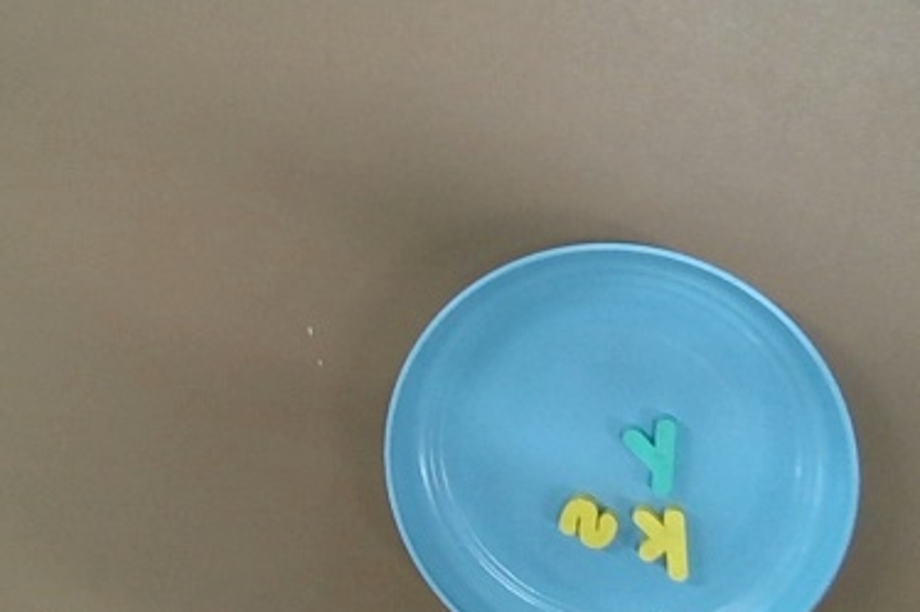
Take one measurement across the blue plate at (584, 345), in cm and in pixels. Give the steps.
Actual size ≈ 19.5 cm
Edge pixels: (397, 516), (844, 410)
Apparent size = √((844 - 397)² + (516 - 410)²) = 459 px
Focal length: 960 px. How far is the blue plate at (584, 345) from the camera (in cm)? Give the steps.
Depth = focal length × actual size / apparent size = 960 × 19.5 / 459 = 40.8 cm
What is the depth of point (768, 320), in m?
0.384
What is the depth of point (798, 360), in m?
0.384
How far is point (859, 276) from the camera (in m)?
0.386
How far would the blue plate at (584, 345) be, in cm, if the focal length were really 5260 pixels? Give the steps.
Depth = focal length × actual size / apparent size = 5260 × 19.5 / 459 = 223.5 cm
